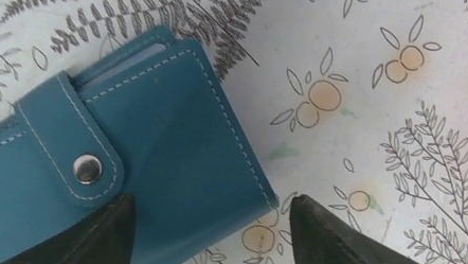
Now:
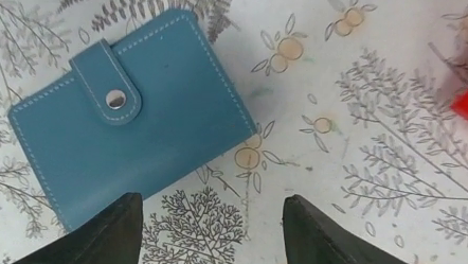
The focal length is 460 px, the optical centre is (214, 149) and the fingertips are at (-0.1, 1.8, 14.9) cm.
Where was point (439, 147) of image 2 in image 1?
out of view
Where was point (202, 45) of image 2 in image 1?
[214, 93]
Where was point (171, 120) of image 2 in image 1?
[163, 200]
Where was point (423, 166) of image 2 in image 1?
out of view
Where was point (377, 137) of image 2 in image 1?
[427, 219]
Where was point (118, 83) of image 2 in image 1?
[90, 146]
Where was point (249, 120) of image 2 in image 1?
[268, 192]
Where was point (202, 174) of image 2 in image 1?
[199, 258]
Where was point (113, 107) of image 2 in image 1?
[84, 182]
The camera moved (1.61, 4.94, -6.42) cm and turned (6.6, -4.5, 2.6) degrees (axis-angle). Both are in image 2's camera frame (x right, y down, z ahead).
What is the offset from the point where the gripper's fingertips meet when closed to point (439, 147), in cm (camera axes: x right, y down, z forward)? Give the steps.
In image 1: out of view, so can't triangulate
Estimated depth ≈ 23.0 cm
Right of the camera ≈ 11.4 cm
Down from the camera ≈ -0.1 cm
From the fingertips = (right, down, depth) − fingertips = (11.4, -0.1, 23.0) − (-0.1, 1.8, 14.9) = (11.5, -1.9, 8.1) cm
Would closing now pinch that exact spot? no
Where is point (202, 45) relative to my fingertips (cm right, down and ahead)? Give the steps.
In image 1: (214, 93)
Lens distortion: small
Corrected for the turn = (214, 93) rotated by (-6.6, 4.5, -2.6) degrees = (249, 145)
Shift in y = 145 − 45 = 100 px
Pixels from centre = 145 − 149 = -4 px
Depth = (focal length × move down − pixels from centre × move ahead) ÷ shift = (460 × 4.94 − (-4) × (-6.42)) ÷ 100 = (2272.4 − 25.68) ÷ 100 = 2246.72 ÷ 100 = 22.5 cm
Right of the camera = (x − centre x) × depth ÷ focal length = (202 − 214) × 22.5 ÷ 460 = -0.6 cm
Down from the camera = (y − centre y) × depth ÷ focal length = (45 − 149) × 22.5 ÷ 460 = -5.1 cm
From the fingertips = (right, down, depth) − fingertips = (-0.6, -5.1, 22.5) − (-0.1, 1.8, 14.9) = (-0.5, -6.9, 7.6) cm
Would closing now pinch that exact spot? no
